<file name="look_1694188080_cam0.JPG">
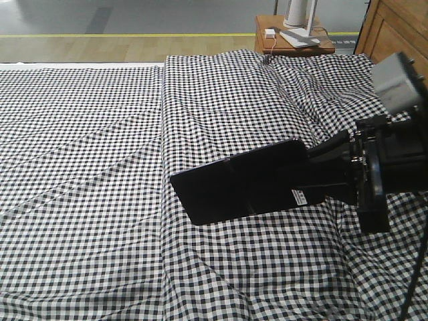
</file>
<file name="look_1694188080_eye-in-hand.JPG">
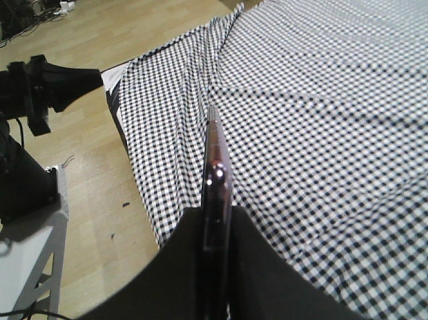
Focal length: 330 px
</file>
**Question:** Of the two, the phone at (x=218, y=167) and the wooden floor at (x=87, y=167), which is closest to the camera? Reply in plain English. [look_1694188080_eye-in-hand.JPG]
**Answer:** The phone is in front.

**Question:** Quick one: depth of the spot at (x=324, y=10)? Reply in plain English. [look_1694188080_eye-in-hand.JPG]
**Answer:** Roughly 131 cm.

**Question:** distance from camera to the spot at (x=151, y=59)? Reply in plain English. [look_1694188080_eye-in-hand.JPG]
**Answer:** The depth is 133 cm.

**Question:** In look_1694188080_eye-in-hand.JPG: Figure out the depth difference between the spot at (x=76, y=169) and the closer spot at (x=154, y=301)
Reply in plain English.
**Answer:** Around 168 cm, I think.

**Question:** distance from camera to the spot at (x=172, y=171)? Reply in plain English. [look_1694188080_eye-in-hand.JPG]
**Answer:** I'd estimate 90 cm.

